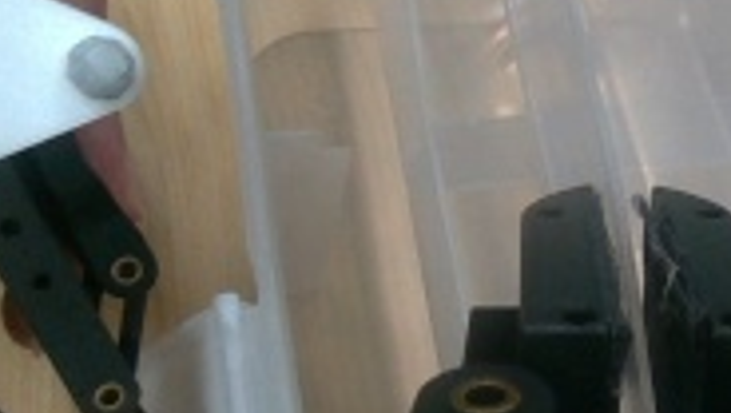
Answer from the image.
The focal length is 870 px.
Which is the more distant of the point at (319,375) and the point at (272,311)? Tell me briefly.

The more distant is the point at (319,375).

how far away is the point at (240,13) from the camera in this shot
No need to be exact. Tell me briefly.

It's roughly 19cm from the lens.

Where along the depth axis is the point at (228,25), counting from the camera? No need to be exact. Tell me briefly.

That's 19cm.

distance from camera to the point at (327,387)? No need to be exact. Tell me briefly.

26cm.

